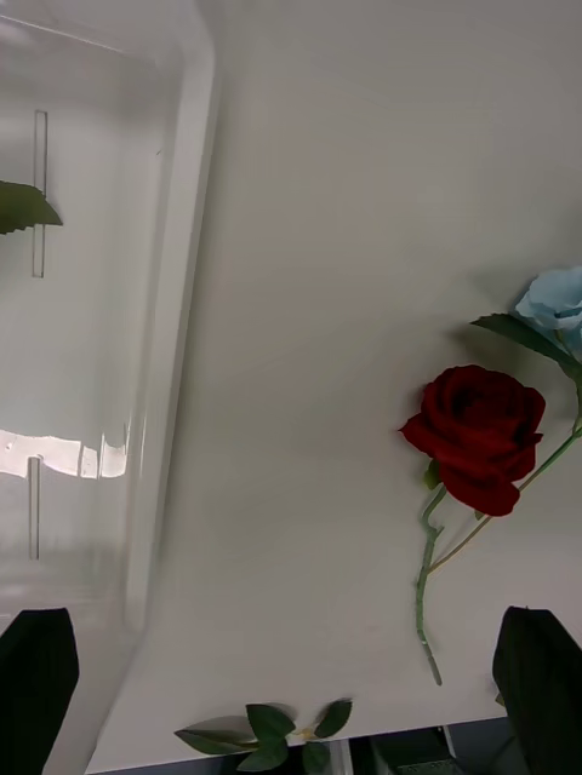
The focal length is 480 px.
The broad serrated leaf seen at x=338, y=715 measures 2.4 cm across.
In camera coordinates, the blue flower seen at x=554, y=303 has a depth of 31.1 cm.
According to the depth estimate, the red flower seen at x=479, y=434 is 27.6 cm from the camera.
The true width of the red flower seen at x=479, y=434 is 7.6 cm.
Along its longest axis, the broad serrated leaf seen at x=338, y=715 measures 4.0 cm.
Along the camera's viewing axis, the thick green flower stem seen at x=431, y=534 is 38.0 cm out.
